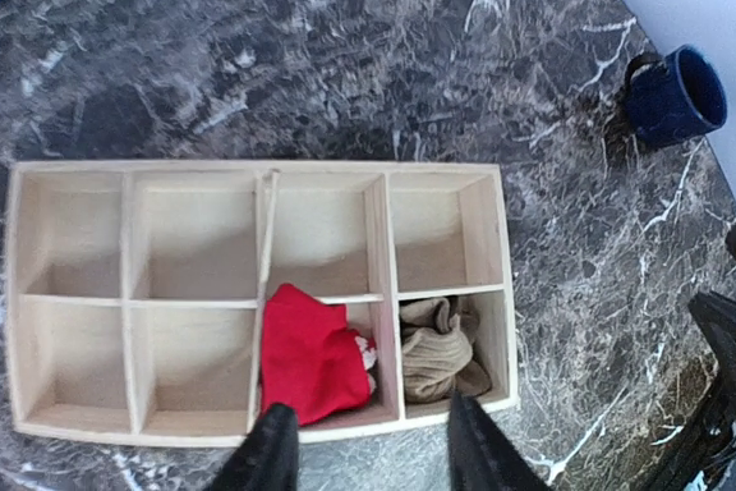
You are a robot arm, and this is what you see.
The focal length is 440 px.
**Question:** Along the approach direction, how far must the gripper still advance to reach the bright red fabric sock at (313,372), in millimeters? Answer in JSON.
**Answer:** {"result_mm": 107}

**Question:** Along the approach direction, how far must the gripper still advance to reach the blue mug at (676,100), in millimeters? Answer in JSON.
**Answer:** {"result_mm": 273}

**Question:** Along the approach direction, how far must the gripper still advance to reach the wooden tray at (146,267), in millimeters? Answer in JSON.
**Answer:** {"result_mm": 146}

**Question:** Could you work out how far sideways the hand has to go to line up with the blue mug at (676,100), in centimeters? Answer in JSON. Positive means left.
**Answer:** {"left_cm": -28.8}

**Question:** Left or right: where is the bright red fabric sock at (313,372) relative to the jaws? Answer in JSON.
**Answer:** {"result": "left"}

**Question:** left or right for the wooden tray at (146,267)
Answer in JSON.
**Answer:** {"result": "left"}

